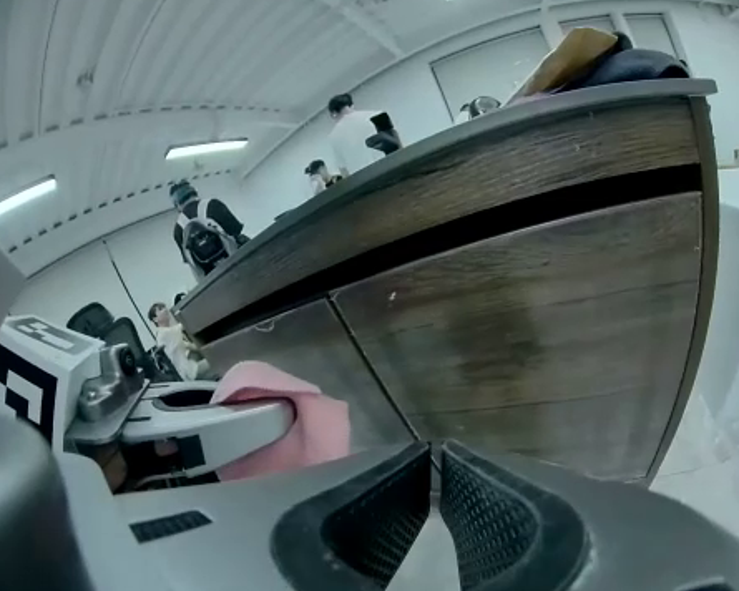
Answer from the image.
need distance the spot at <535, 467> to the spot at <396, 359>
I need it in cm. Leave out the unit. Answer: 23.4
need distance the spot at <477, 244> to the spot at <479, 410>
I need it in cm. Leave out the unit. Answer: 21.0
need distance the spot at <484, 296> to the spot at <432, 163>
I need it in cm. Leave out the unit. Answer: 12.1
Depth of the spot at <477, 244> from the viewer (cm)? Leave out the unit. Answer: 19.5
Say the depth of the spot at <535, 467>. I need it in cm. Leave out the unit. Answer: 5.7
